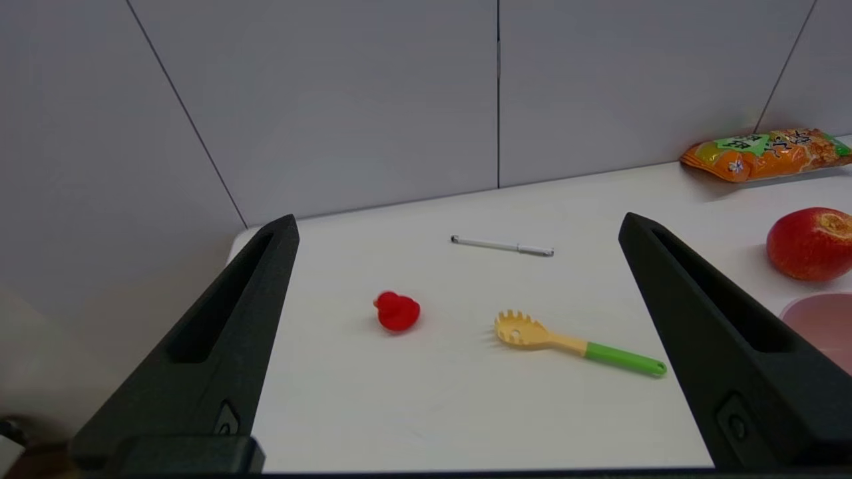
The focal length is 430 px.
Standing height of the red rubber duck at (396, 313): 4.2 cm
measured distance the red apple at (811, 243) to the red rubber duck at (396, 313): 46.3 cm
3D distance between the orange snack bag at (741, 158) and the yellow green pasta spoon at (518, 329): 42.1 cm
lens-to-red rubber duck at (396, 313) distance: 49.1 cm
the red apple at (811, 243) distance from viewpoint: 46.4 cm
